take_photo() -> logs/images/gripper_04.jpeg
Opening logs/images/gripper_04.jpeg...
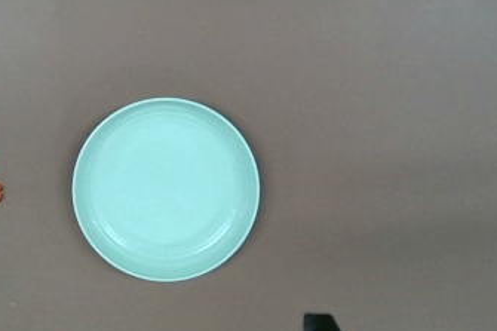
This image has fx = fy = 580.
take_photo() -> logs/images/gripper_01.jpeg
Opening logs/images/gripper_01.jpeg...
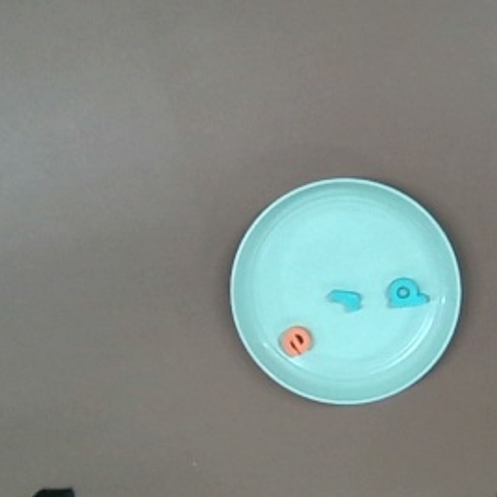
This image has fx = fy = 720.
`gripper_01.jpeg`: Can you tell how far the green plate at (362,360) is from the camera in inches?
Approx. 25.6 inches.

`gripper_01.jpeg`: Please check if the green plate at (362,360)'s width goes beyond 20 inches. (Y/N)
N.

